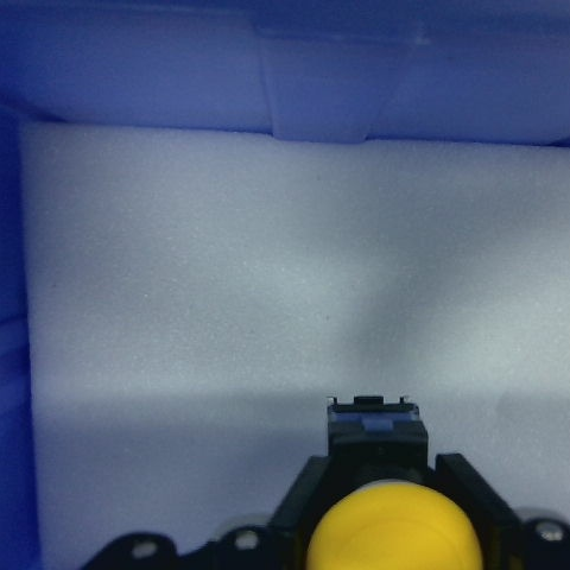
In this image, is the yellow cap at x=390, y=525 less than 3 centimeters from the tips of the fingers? no
